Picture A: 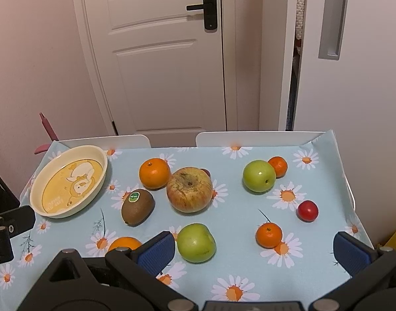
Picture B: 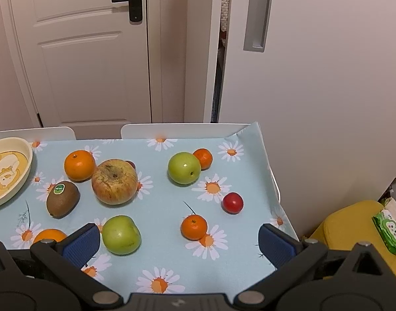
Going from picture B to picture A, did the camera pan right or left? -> left
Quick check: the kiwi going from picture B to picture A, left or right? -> right
